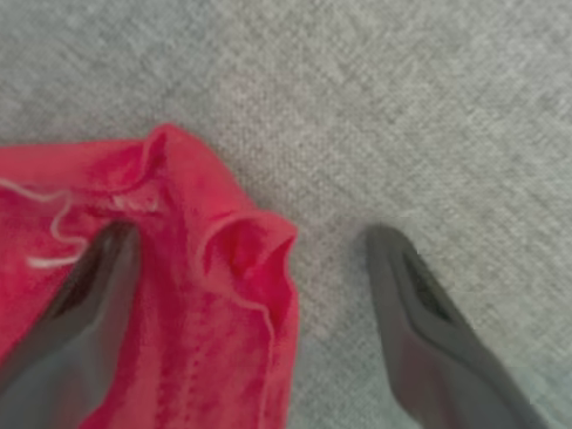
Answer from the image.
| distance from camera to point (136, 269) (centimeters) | 8.6 |
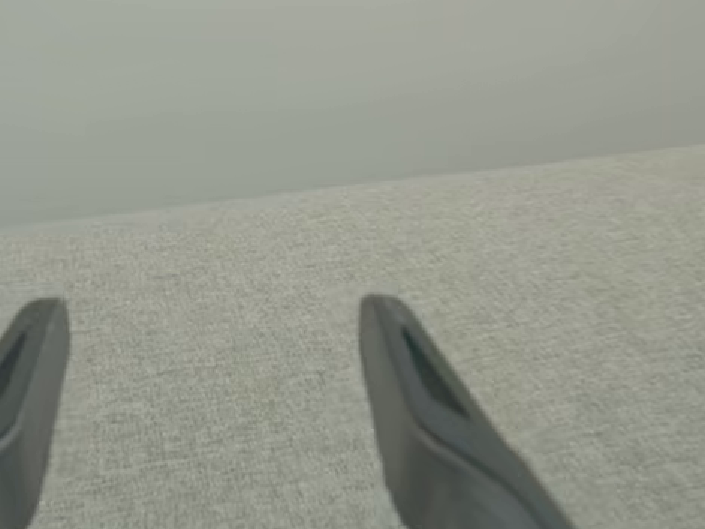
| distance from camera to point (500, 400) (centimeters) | 21.7 |
